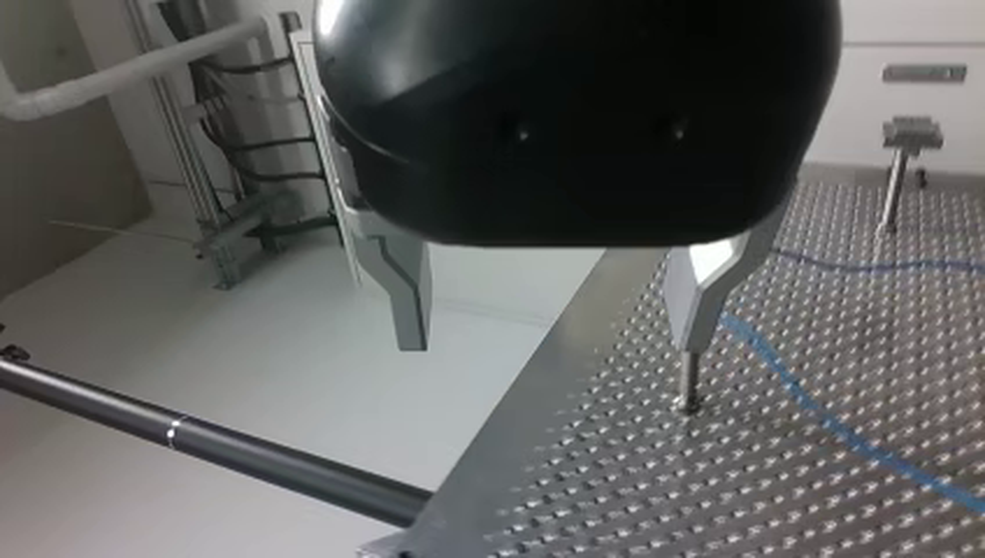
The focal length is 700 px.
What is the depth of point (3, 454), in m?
1.648
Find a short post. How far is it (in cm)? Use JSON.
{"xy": [688, 384], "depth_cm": 50.2}
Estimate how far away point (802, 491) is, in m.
0.443
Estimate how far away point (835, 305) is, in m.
0.604
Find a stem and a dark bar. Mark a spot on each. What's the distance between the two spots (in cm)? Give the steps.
Stem: at (914, 131), depth ~ 61.6 cm
Dark bar: at (233, 447), depth ~ 56.3 cm
Difference across the image ~ 63.0 cm
Depth difference = 61.6 - 56.3 = 5.3 cm
Total distance = sqrt(difference across the image**2 + depth difference**2) = sqrt(63.0**2 + 5.3**2) = 63.2 cm
